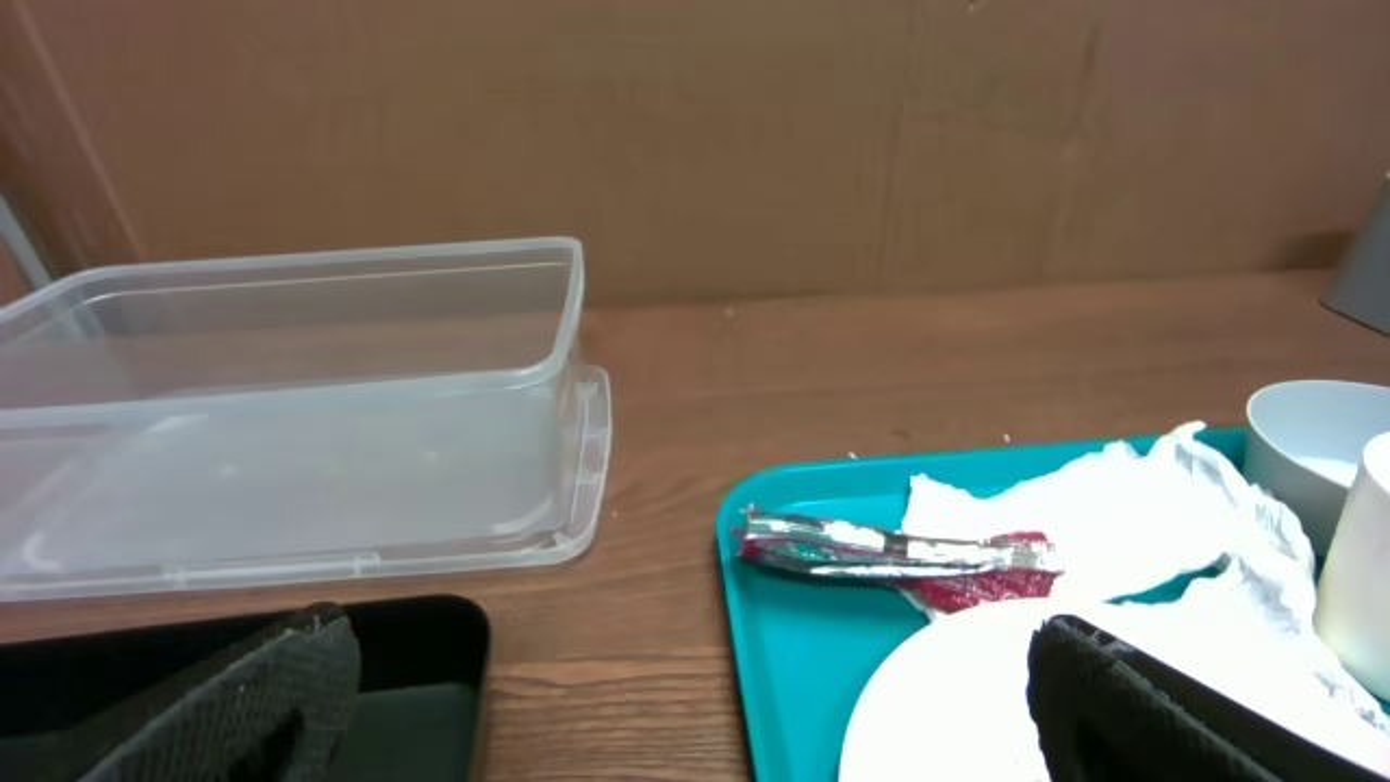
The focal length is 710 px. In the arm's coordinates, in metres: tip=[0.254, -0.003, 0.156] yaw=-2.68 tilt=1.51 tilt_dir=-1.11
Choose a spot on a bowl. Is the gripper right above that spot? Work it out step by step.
Bowl: at (1315, 420)
Going straight down, the gripper lands: below the image
Gap right in the image ≈ 0.318 m
Gap up in the image ≈ 0.245 m
Image right, in the arm's axes = (cos(yaw), sin(yaw)) = (cos(-2.68), sin(-2.68)) = (-0.895, -0.445)
Image up, in the arm's axes = (-sin(yaw), cos(yaw)) = (0.445, -0.895)
Move = gap right × image right + gap up × image up = 0.318 × (-0.895, -0.445) + 0.245 × (0.445, -0.895) = (-0.176, -0.361) m
Goal = tip + move = (0.254, -0.003) + (-0.176, -0.361) = (0.078, -0.364) m
Length of the move = √((-0.176)² + (-0.361)²) = 0.402 m
Lined up (within 0.02 m)? 0.402 ≥ 0.02, so no
